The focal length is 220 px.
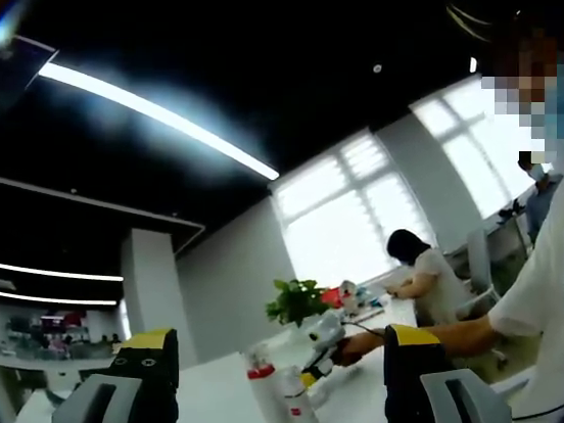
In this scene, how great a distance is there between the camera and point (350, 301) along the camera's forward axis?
129.1cm

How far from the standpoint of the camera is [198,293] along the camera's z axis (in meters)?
3.451

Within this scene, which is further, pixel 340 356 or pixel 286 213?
pixel 286 213

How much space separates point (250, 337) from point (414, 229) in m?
2.604

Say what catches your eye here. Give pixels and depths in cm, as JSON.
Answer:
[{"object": "white counter", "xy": [215, 402], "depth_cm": 36.4}]

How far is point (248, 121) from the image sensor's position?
7.765 feet

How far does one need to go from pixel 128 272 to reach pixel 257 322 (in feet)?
7.213

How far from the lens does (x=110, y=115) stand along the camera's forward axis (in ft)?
5.123

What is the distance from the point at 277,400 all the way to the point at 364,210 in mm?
2434

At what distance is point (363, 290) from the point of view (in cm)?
161.1

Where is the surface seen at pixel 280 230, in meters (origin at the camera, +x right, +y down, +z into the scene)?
(-0.020, 0.257, 2.936)

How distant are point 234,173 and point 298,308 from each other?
242.2cm

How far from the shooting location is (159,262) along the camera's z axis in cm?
300.9

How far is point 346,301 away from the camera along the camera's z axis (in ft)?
4.279

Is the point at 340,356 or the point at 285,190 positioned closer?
the point at 340,356

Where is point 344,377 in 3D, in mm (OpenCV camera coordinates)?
(145, 367, 365)

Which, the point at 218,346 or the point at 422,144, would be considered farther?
the point at 218,346

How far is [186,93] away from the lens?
5.872ft
